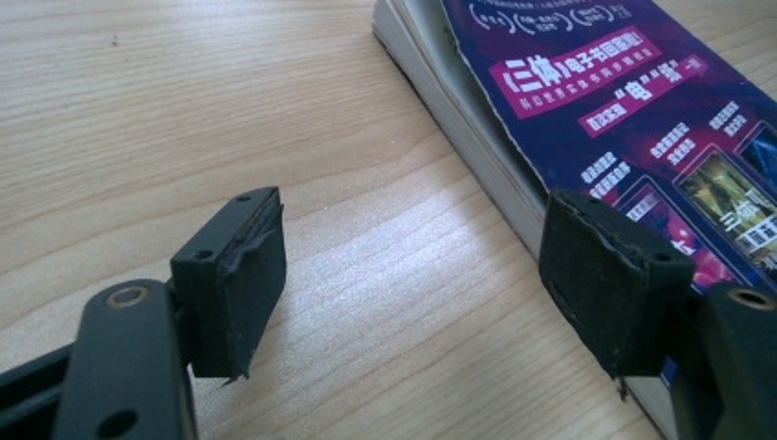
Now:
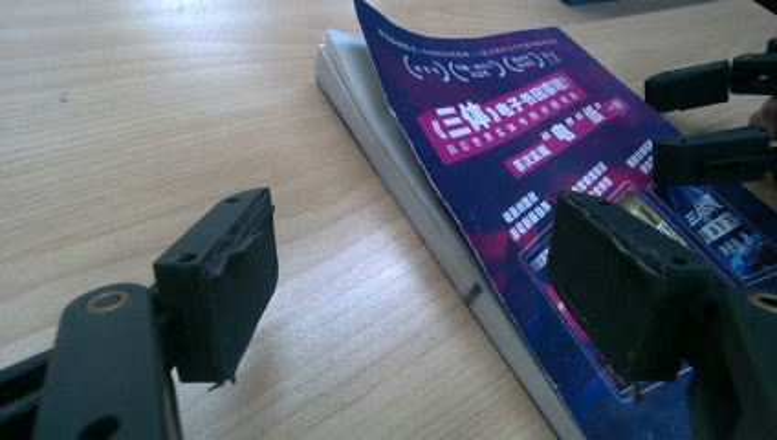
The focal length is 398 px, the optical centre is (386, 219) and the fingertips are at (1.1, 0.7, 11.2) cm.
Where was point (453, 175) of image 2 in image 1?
[528, 130]
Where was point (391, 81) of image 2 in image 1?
[460, 29]
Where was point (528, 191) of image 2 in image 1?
[606, 151]
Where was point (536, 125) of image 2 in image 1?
[609, 82]
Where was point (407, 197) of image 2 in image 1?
[478, 152]
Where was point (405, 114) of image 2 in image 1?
[478, 64]
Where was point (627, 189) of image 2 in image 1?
[712, 153]
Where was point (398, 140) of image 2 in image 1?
[471, 91]
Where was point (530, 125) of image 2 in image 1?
[603, 82]
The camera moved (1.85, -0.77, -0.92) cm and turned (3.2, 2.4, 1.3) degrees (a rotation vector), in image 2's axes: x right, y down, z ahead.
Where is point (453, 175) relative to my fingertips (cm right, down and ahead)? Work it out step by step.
In image 1: (528, 130)
Lens distortion: small
Corrected for the turn = (528, 130) rotated by (-3.2, -2.4, -1.3) degrees = (506, 151)
Parallax in x = 506 - 453 = 53 px
Pixels from centre = 506 - 386 = 120 px
Depth = (focal length × move right - pixels from centre × move ahead) / parallax = (398 × 1.85 - 120 × (-0.92)) / 53 = (736.3 - (-110.4)) / 53 = 846.7 / 53 = 16.0 cm
Right of the camera = (x - centre x) × depth / focal length = (453 - 386) × 16.0 / 398 = 2.7 cm
Down from the camera = (y - centre y) × depth / focal length = (175 - 219) × 16.0 / 398 = -1.8 cm
From the fingertips = (right, down, depth) - fingertips = (2.7, -1.8, 16.0) - (1.1, 0.7, 11.2) = (1.6, -2.5, 4.8) cm
If I closed now, would that point be between the fingertips? no
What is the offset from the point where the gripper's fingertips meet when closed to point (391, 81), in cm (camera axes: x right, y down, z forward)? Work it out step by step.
In image 1: (460, 29)
Lens distortion: small
Corrected for the turn = (460, 29) rotated by (-3.2, -2.4, -1.3) degrees = (437, 55)
Parallax in x = 437 - 391 = 46 px
Pixels from centre = 437 - 386 = 51 px
Depth = (focal length × move right - pixels from centre × move ahead) / parallax = (398 × 1.85 - 51 × (-0.92)) / 46 = (736.3 - (-46.92)) / 46 = 783.22 / 46 = 17.0 cm
Right of the camera = (x - centre x) × depth / focal length = (391 - 386) × 17.0 / 398 = 0.2 cm
Down from the camera = (y - centre y) × depth / focal length = (81 - 219) × 17.0 / 398 = -5.9 cm
From the fingertips = (right, down, depth) - fingertips = (0.2, -5.9, 17.0) - (1.1, 0.7, 11.2) = (-0.9, -6.6, 5.8) cm
If I closed now, would that point be between the fingertips? no
